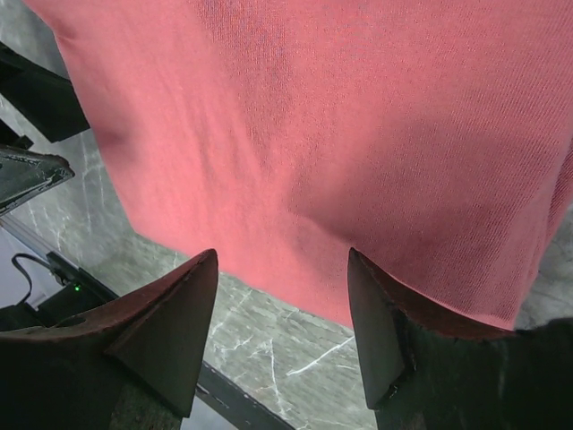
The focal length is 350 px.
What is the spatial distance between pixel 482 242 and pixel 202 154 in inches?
5.40

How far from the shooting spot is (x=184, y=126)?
184 millimetres

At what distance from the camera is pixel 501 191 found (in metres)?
0.111

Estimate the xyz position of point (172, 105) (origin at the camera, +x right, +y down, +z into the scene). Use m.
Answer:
(-0.062, -0.055, 0.180)

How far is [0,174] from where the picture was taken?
194mm

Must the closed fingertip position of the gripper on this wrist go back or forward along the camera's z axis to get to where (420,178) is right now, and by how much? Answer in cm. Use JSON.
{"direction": "back", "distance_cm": 2.4}

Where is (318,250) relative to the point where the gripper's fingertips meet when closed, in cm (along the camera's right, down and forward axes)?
(1.7, 0.0, 2.2)

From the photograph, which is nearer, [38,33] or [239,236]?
[239,236]

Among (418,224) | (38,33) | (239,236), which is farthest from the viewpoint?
(38,33)

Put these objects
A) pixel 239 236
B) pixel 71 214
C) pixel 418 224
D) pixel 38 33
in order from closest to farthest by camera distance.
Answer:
pixel 418 224, pixel 239 236, pixel 38 33, pixel 71 214

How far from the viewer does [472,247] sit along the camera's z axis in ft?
0.409

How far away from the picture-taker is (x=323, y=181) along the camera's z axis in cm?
15.0

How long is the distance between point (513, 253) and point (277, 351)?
9.54 inches

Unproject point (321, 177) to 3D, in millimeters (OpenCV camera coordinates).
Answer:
(12, -15, 149)

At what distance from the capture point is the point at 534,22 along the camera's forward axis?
0.089 meters

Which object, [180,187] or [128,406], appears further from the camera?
[180,187]

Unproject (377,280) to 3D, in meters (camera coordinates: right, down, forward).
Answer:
(0.025, 0.020, 0.105)

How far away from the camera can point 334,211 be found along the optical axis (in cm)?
15.5

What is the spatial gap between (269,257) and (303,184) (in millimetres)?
57

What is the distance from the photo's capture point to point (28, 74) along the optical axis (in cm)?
24.1

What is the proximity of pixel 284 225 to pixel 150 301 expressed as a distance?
9.5 centimetres

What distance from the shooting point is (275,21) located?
0.125 metres

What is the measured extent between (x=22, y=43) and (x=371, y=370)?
1.180 feet

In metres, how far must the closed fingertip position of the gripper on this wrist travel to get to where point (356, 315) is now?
0.042

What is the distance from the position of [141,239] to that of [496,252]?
321mm

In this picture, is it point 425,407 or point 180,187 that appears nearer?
point 425,407

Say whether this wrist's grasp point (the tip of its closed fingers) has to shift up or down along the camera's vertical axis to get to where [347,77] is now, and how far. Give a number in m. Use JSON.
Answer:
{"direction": "up", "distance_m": 0.065}
